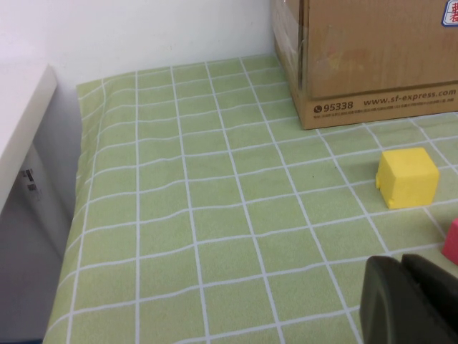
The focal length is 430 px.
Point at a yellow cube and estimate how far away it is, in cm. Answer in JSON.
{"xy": [407, 177], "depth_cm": 33.8}
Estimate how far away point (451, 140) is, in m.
0.419
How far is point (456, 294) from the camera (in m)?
0.088
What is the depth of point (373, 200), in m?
0.368
